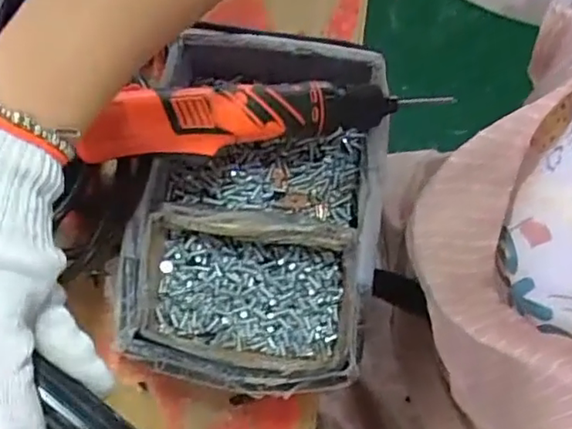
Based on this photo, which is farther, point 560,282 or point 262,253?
point 262,253

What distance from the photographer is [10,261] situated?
244 mm

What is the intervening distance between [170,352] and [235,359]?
0.045 m

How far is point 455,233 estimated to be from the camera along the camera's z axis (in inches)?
11.67

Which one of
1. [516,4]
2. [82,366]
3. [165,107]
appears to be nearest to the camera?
[82,366]

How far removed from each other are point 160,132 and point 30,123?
5.89 inches

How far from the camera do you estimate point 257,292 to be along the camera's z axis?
1.483ft

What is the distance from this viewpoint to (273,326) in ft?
1.458

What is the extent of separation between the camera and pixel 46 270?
25.9 cm

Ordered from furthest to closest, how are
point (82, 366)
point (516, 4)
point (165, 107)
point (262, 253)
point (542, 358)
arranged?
point (262, 253)
point (165, 107)
point (516, 4)
point (82, 366)
point (542, 358)

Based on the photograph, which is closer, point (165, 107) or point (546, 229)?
point (546, 229)

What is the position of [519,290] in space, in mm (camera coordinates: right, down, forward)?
(110, 36, 284)

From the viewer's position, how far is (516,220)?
28.2 centimetres

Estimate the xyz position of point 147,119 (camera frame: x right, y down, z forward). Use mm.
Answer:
(-92, -62, 393)

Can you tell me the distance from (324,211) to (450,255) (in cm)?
19.5

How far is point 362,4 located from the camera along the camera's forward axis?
0.537m

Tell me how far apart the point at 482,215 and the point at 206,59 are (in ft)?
0.881

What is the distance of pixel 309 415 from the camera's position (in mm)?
445

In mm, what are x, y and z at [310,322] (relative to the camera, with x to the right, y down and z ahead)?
(18, 80, 444)

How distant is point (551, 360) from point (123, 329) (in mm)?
269

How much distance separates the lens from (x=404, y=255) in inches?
22.24
